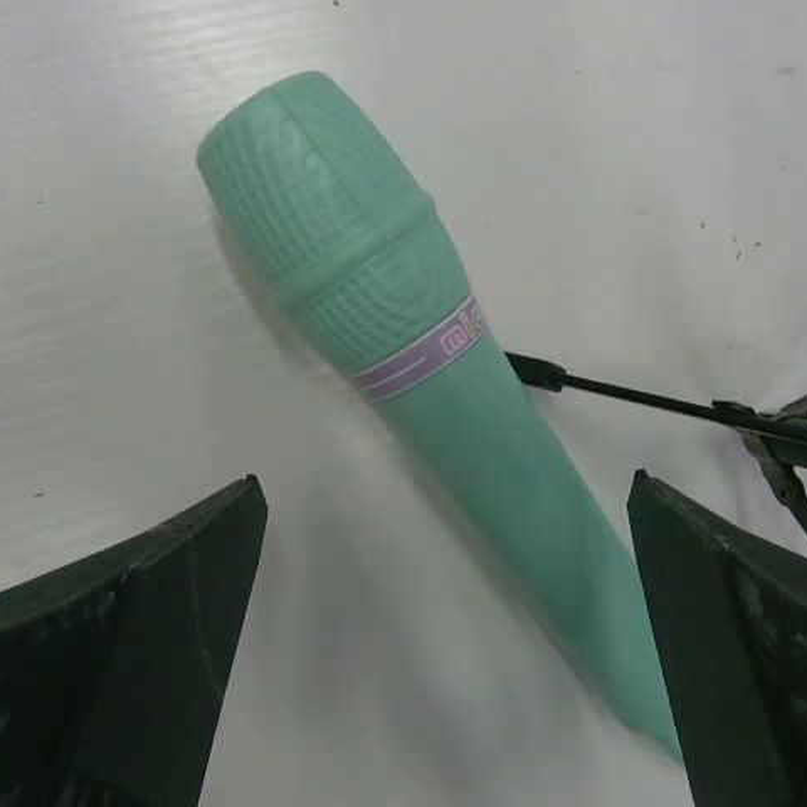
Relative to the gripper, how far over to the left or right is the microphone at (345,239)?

0.020 m left

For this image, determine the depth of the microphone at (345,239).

about 0.137 m

